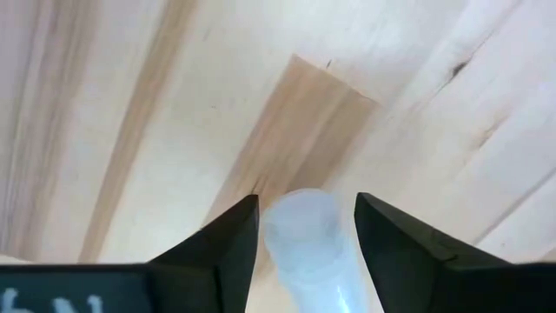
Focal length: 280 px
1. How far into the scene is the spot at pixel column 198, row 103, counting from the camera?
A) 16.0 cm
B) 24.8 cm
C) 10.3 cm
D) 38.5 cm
C) 10.3 cm
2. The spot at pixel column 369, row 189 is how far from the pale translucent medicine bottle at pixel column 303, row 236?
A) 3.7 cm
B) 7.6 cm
A) 3.7 cm
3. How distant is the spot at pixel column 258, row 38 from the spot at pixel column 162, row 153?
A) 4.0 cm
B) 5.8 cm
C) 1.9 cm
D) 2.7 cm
B) 5.8 cm
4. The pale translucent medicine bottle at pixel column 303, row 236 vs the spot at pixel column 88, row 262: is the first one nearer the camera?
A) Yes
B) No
A) Yes
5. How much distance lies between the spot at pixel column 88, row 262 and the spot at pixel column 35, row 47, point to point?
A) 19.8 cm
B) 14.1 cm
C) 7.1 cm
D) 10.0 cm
D) 10.0 cm
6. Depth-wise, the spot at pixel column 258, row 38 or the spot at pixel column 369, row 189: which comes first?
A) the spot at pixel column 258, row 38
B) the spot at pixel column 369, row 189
A) the spot at pixel column 258, row 38
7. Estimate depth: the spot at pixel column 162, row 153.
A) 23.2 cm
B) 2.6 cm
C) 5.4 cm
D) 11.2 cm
D) 11.2 cm
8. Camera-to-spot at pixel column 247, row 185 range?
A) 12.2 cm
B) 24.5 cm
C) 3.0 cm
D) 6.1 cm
A) 12.2 cm
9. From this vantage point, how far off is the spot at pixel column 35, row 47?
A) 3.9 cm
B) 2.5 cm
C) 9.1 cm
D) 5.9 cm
C) 9.1 cm
